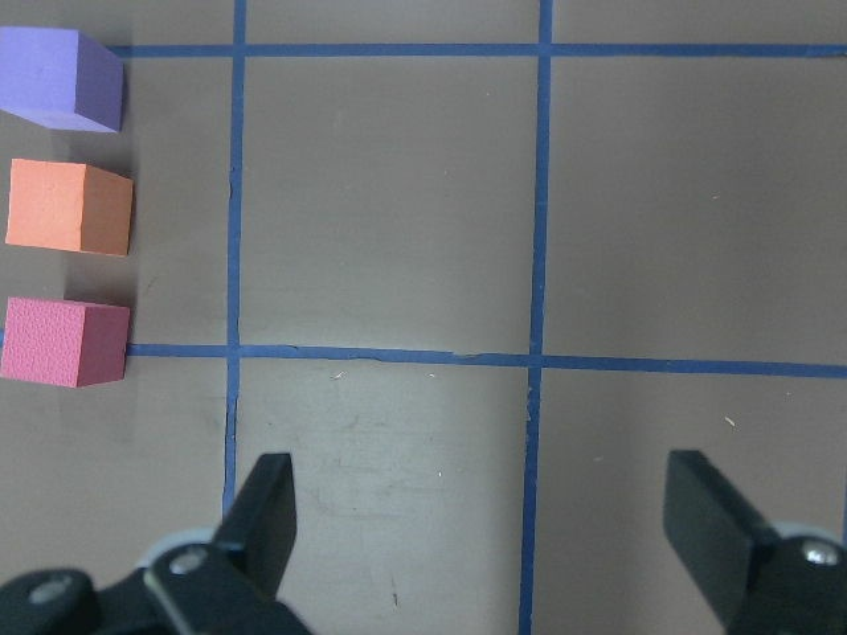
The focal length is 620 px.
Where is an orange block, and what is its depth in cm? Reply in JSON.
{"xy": [66, 205], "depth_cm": 43.9}
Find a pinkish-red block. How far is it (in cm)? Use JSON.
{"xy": [60, 343], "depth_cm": 44.2}
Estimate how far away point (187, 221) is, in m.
0.494
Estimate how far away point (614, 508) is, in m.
0.475
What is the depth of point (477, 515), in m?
0.483
